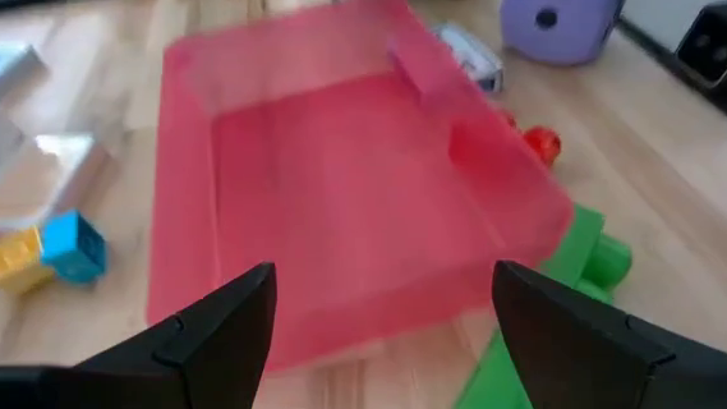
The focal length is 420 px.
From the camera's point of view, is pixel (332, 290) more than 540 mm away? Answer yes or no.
no
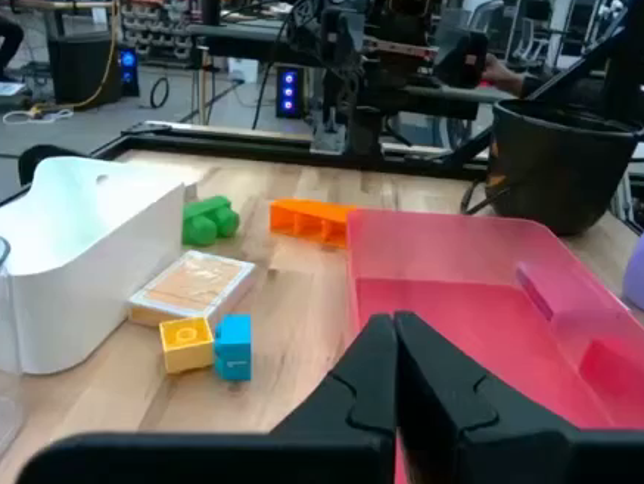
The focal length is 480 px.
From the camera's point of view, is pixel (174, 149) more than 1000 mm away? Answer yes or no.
no
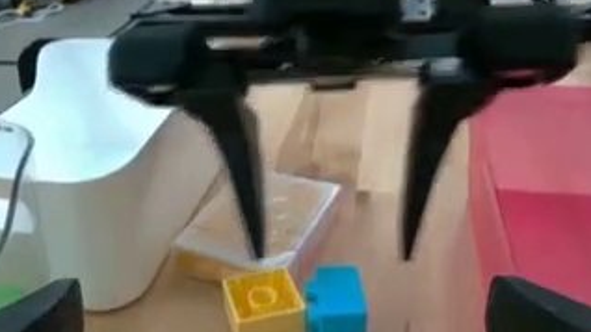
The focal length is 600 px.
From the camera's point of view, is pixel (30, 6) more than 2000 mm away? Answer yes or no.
yes
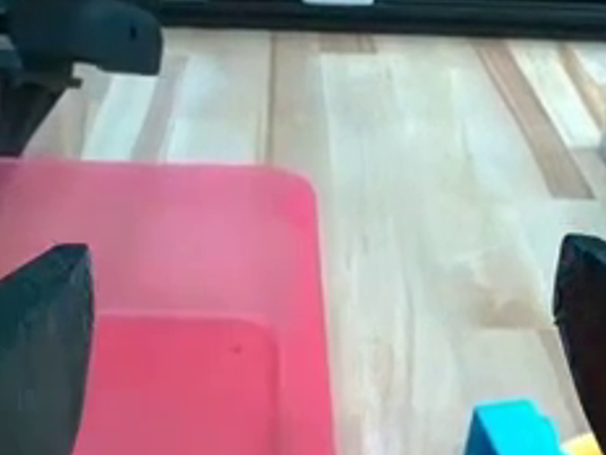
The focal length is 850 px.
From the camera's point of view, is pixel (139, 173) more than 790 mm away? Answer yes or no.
no
